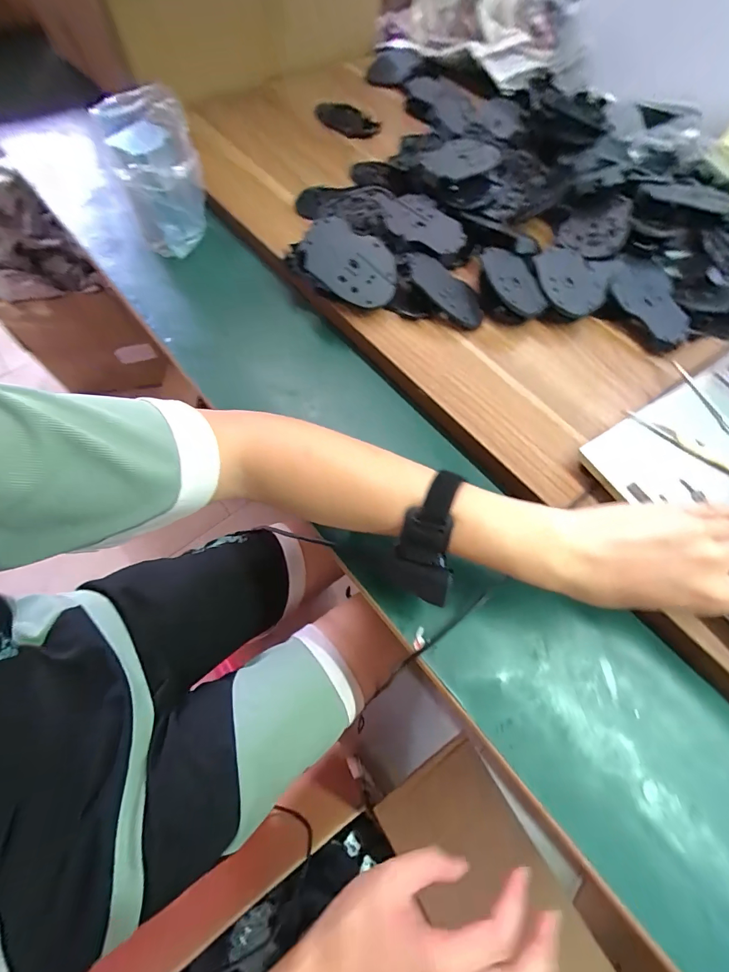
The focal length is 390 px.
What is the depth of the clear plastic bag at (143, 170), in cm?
45.1
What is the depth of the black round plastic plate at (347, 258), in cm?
43.0
